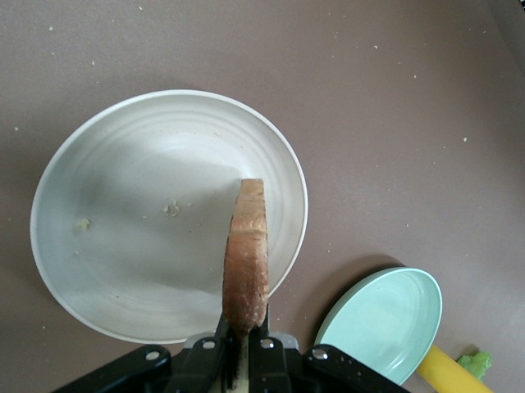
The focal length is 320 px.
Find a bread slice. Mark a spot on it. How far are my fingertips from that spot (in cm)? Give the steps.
Where the fingertips would meet: pixel (245, 320), depth ~ 16.4 cm
Bread slice: pixel (244, 282), depth ~ 12.6 cm
Ahead = object depth - fingertip depth = 12.6 - 16.4 = -3.8 cm
Right of the fingertips ~ 0.2 cm
Down from the fingertips ~ -3.0 cm
Distance = sqrt(ahead**2 + right**2 + down**2) = sqrt((-3.8)**2 + 0.2**2 + (-3.0)**2) = 4.8 cm
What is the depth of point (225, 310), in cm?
12.9
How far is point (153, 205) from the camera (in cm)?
23.8
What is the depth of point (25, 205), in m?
0.209
